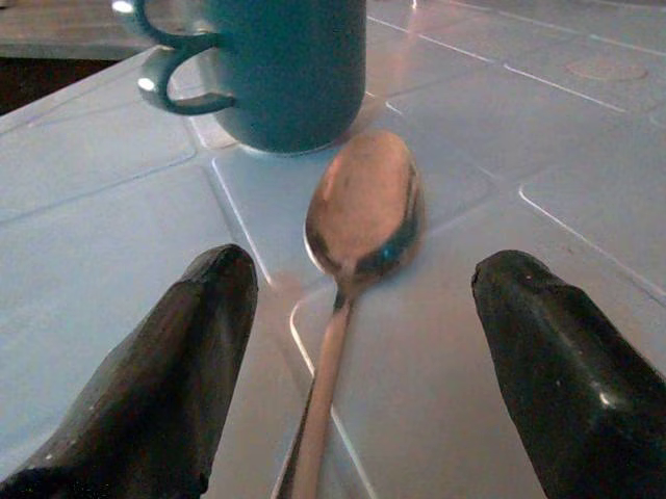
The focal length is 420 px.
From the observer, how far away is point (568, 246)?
157 millimetres

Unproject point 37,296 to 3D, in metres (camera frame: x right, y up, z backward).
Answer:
(-0.104, -0.018, -0.147)

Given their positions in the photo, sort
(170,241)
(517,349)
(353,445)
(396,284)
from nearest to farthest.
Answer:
1. (517,349)
2. (353,445)
3. (396,284)
4. (170,241)

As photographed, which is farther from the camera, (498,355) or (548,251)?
(548,251)

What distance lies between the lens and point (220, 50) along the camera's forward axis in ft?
0.531

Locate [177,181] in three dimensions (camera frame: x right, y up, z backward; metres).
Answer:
(-0.075, 0.031, -0.204)

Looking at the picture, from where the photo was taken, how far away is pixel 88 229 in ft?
0.581

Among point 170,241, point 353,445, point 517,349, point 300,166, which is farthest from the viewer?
point 300,166

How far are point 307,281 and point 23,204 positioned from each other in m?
0.149

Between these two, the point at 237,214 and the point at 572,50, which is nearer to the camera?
the point at 237,214

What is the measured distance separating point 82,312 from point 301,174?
0.352 feet

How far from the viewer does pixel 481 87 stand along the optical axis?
0.275 m

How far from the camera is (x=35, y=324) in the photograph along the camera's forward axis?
0.137 m

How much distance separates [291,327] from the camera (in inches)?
5.06

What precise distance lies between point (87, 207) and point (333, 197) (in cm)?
11.5

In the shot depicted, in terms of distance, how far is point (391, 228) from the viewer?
0.480ft

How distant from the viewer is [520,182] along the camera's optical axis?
0.619 ft

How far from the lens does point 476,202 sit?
0.582ft

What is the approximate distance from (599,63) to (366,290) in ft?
0.920

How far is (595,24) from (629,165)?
0.258 m

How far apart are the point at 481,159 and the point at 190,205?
138 millimetres

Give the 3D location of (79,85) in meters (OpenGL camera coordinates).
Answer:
(-0.201, 0.126, -0.332)
